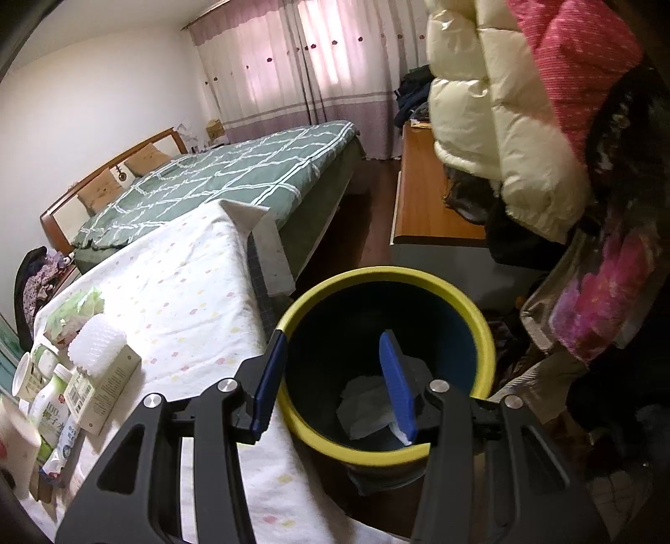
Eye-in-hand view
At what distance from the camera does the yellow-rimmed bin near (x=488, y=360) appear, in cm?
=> Estimated at 20.8 cm.
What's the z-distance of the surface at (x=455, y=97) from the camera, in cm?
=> About 22.6 cm from the camera.
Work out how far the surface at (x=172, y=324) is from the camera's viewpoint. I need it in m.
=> Depth: 0.256 m.
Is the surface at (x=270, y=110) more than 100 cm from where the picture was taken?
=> yes
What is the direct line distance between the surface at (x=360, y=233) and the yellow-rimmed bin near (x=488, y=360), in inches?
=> I'd say 62.6 in.
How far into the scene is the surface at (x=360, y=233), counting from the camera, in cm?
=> That's 175.6 cm.
